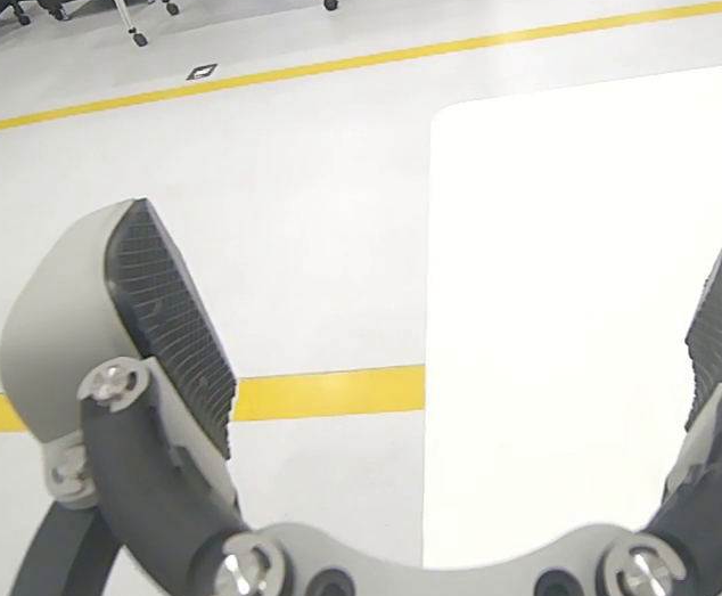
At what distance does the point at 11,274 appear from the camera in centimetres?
188.7

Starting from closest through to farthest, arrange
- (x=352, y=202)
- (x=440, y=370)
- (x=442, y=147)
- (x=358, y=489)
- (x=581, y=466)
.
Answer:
(x=581, y=466) → (x=440, y=370) → (x=442, y=147) → (x=358, y=489) → (x=352, y=202)

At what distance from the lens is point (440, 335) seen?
13.50 inches

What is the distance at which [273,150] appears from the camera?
1.897 metres

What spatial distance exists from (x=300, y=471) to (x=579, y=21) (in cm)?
186.6

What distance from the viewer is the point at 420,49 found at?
2.094 metres

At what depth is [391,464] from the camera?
1080 mm

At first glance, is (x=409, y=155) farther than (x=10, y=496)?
Yes

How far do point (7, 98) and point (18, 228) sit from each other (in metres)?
1.379

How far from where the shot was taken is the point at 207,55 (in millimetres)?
2607

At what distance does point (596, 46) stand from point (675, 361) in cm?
187.4

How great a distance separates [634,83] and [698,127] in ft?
0.262

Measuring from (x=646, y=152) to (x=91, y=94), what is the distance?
2.881 metres

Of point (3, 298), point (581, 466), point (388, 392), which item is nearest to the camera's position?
point (581, 466)

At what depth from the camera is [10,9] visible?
4.251 meters

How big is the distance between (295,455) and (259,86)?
5.298ft

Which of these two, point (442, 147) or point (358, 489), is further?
point (358, 489)

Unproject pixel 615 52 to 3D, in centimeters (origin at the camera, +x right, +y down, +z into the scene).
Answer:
(88.8, -85.7, 171.1)

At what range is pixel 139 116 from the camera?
92.55 inches

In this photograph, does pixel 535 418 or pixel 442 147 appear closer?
pixel 535 418

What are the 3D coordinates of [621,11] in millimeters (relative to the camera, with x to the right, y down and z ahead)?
(1007, -1115, 1871)

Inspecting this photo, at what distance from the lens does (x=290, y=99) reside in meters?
2.087

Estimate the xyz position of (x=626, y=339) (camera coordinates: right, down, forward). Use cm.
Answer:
(15.4, 2.5, 30.1)
